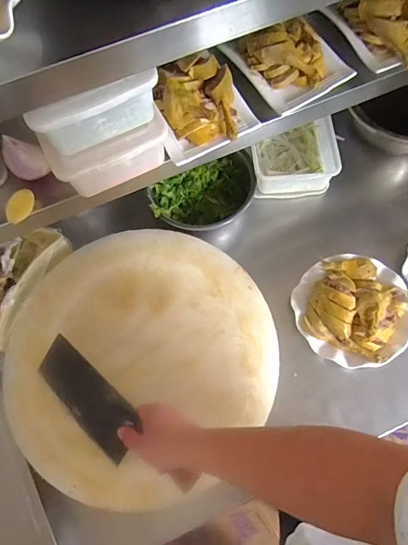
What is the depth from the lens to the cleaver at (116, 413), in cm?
59.5
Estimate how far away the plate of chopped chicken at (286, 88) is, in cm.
63.3
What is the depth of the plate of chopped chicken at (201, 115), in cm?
60.1
